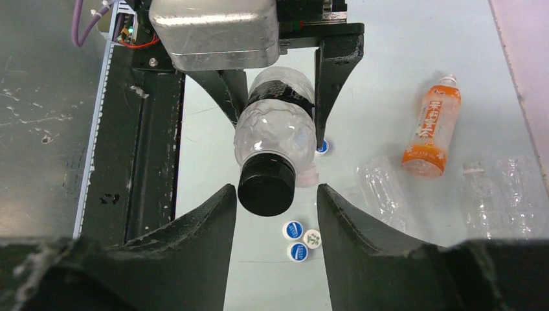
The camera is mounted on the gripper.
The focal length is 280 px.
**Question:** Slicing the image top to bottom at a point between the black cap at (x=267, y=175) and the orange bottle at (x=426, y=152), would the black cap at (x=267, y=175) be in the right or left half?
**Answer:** Left

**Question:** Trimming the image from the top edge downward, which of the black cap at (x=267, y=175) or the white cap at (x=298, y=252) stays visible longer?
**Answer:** The white cap

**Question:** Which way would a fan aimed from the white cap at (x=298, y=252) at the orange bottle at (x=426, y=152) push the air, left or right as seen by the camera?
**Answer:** Right

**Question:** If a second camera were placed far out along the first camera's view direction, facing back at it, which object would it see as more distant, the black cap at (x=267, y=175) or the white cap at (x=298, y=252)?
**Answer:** The black cap

